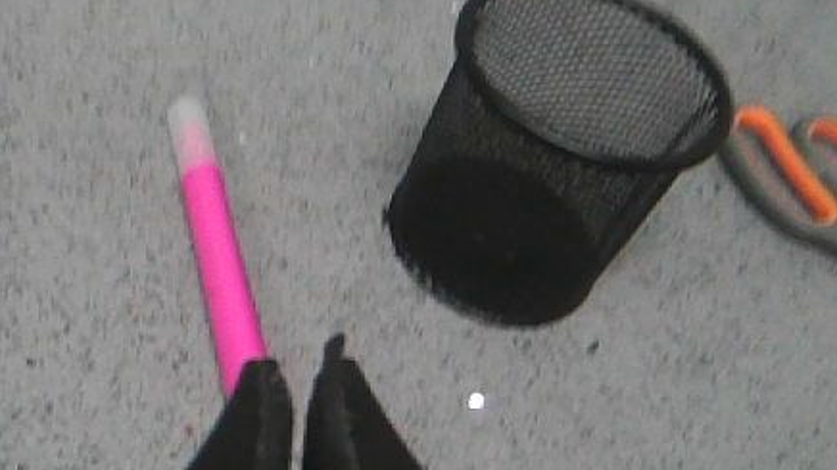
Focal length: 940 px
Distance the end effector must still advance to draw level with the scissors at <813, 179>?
28.5 centimeters.
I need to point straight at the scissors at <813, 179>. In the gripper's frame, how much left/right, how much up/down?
Right 22.5 centimeters / down 8.1 centimeters.
